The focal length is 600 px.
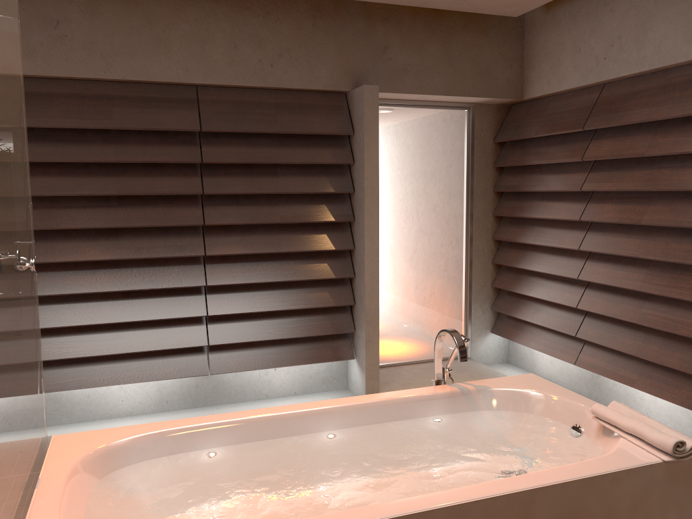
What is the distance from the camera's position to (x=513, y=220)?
4615 millimetres

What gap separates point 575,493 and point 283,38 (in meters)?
3.10

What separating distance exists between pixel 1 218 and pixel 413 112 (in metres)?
3.38

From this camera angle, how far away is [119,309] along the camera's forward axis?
3591mm

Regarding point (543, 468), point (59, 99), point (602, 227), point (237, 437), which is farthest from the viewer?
point (602, 227)

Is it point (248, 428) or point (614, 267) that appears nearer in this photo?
point (248, 428)

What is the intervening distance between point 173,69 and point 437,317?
8.57ft

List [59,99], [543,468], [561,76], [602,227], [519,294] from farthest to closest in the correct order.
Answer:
[519,294] > [561,76] > [602,227] > [59,99] > [543,468]

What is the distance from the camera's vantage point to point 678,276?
126 inches

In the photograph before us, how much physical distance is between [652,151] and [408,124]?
174 centimetres

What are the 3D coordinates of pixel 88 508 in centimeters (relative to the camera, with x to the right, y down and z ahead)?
(-76, 73, 177)

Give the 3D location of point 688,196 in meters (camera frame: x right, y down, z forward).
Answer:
(1.80, -0.33, 3.16)

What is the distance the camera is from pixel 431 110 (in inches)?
177

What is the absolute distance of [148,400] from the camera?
12.6 feet

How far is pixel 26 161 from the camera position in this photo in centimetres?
194

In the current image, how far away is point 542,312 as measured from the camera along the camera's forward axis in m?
4.27

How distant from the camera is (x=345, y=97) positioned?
4.04 m

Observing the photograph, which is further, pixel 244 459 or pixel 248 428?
pixel 248 428

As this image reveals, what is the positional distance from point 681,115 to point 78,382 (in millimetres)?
3642

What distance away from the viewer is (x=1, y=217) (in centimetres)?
152

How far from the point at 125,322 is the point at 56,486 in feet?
6.34

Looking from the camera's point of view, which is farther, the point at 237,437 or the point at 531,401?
the point at 531,401

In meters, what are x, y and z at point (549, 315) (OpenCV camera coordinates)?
(1.43, 0.39, 4.19)
